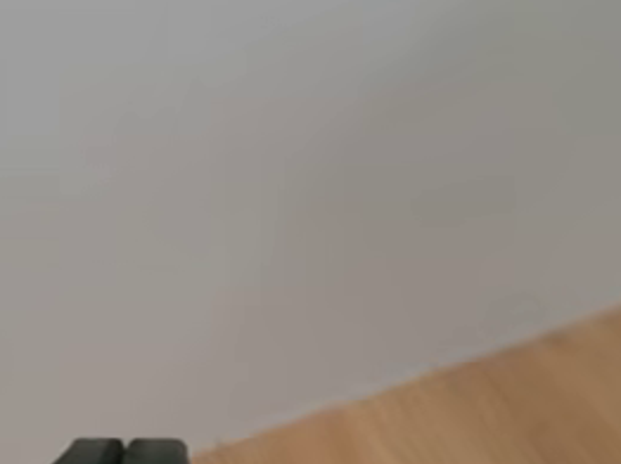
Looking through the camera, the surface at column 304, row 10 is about 0.458 meters away.
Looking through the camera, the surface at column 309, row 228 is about 0.509 meters away.
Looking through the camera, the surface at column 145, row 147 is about 0.467 meters away.
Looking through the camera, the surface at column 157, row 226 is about 0.487 meters away.
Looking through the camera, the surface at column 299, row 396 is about 0.553 meters away.
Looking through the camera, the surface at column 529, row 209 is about 0.536 meters away.
